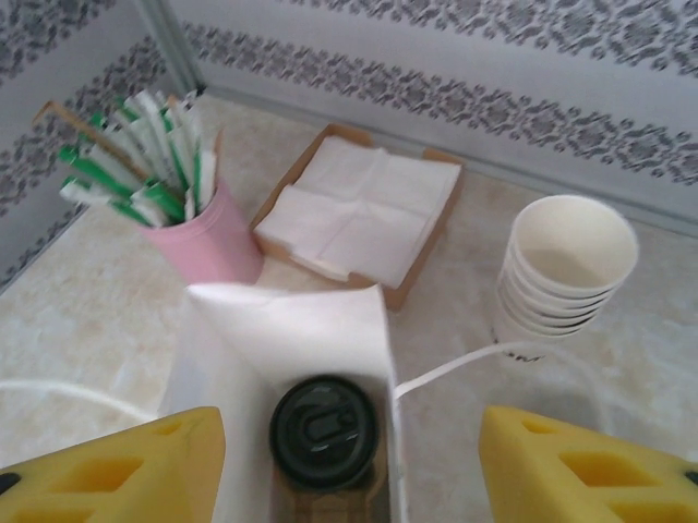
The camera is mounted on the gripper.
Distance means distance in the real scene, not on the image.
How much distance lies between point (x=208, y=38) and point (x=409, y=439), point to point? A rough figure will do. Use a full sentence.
In the real scene, point (x=208, y=38) and point (x=409, y=439) are separated by 70 centimeters, point to point.
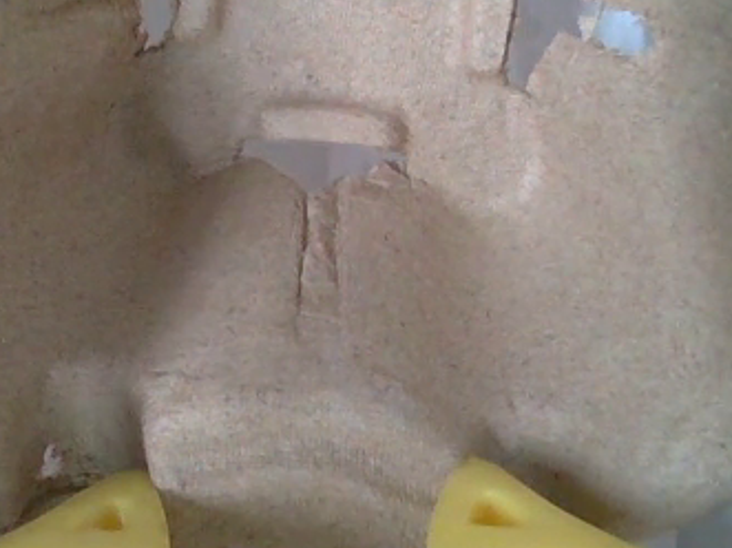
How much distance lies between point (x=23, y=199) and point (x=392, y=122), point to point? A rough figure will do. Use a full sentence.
In the real scene, point (x=23, y=199) and point (x=392, y=122) are separated by 4 centimeters, point to point.
